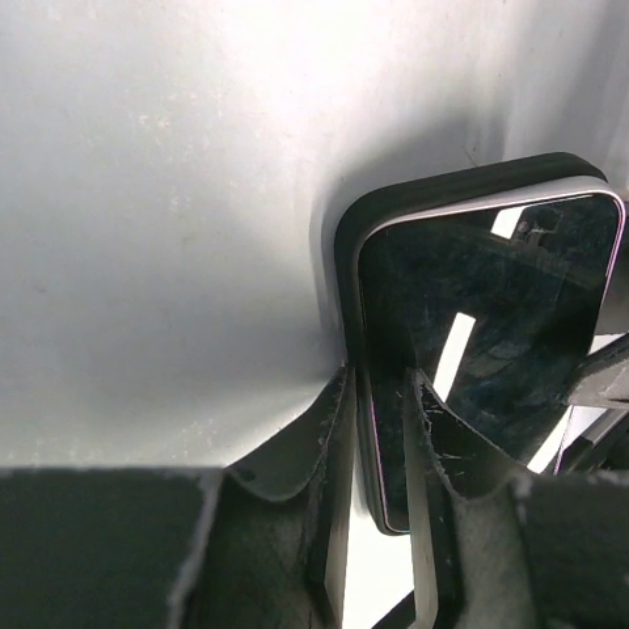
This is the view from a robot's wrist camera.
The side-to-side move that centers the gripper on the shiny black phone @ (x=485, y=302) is 2.9cm right.
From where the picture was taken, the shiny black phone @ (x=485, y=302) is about 14.0cm away.
